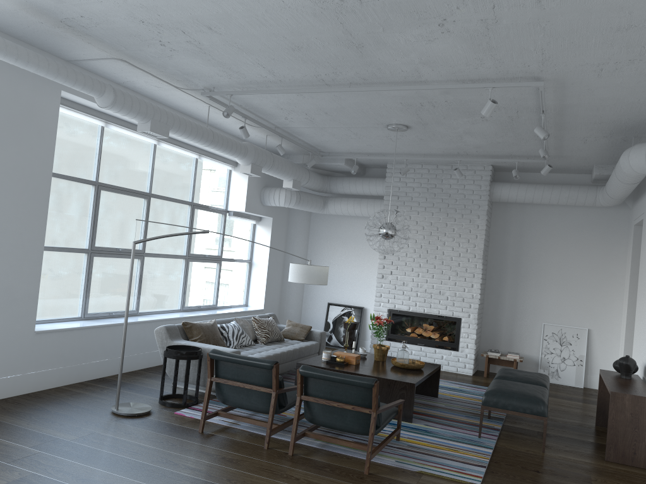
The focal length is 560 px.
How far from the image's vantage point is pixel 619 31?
367 cm

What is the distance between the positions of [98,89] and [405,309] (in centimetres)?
569

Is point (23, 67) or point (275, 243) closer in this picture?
point (23, 67)

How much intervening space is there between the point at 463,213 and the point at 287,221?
3179 millimetres

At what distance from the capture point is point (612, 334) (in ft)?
27.3

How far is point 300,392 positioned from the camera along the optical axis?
442 cm

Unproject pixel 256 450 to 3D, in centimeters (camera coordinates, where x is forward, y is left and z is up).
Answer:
(439, 52, -164)

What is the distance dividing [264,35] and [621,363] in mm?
4754

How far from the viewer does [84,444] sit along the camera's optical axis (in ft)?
13.7

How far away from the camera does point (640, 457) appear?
4873 millimetres

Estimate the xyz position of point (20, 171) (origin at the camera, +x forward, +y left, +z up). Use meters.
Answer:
(5.09, 2.75, 0.64)

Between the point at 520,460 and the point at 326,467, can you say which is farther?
the point at 520,460

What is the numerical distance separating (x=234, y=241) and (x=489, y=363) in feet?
115

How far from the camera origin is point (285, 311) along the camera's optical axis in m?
10.1

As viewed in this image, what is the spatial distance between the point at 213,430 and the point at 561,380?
5.85 m

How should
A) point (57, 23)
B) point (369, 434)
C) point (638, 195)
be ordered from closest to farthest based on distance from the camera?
point (369, 434), point (57, 23), point (638, 195)

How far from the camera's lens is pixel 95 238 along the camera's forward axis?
6.39 metres

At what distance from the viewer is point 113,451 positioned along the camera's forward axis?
4092 mm

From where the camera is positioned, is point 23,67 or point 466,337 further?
point 466,337

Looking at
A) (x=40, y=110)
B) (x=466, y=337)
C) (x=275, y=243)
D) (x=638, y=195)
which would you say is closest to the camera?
(x=40, y=110)

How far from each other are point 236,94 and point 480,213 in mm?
4472

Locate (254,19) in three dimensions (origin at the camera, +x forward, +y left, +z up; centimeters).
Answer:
(405, 49, 161)

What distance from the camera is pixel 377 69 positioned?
4.83 meters
